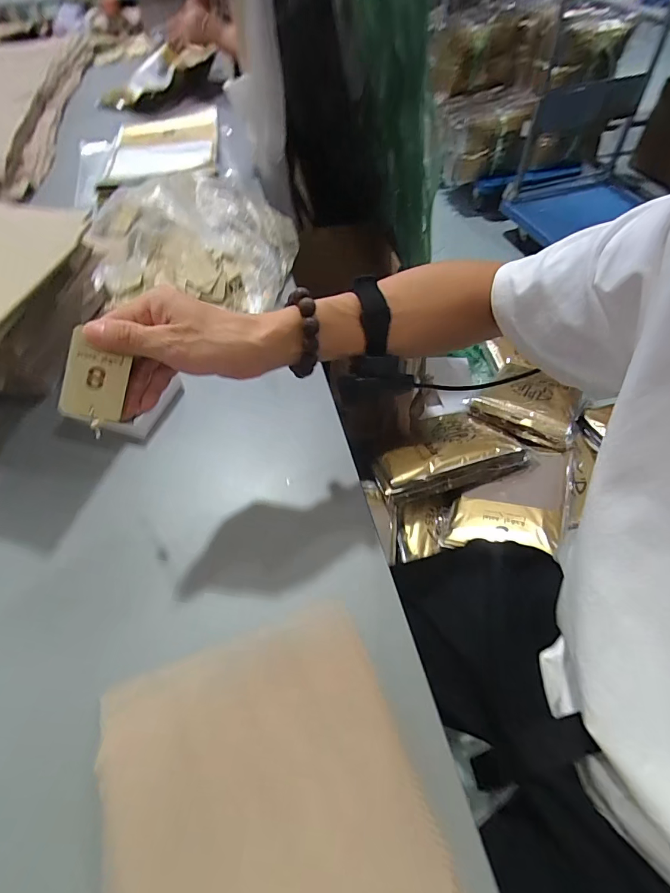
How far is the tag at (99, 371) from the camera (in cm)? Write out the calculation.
Opposite edges: (82, 326), (64, 416)
Physical size ≈ 6.9 cm
Size in the image = sqrt((82 - 64)^2 + (416 - 326)^2) = 92 px
Focal length ≈ 420 px
Depth = focal length * physical size / size in the image = 420 * 6.9 / 92 = 31.5 cm
